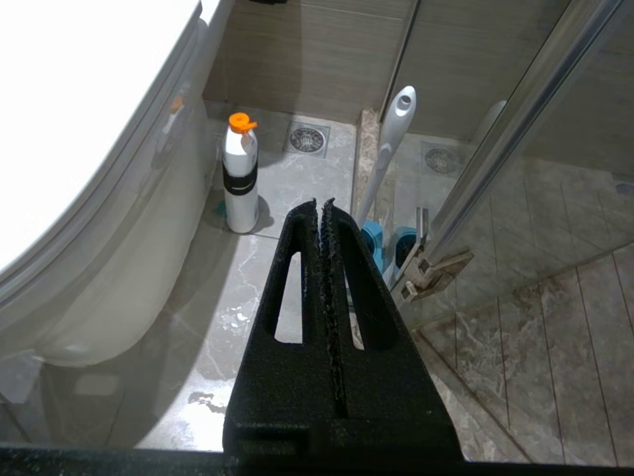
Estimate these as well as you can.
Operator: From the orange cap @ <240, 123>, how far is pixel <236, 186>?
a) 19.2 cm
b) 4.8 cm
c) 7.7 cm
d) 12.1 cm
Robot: d) 12.1 cm
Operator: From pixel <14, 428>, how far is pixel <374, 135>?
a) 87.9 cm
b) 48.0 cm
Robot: a) 87.9 cm
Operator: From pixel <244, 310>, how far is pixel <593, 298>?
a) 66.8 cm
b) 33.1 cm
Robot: a) 66.8 cm
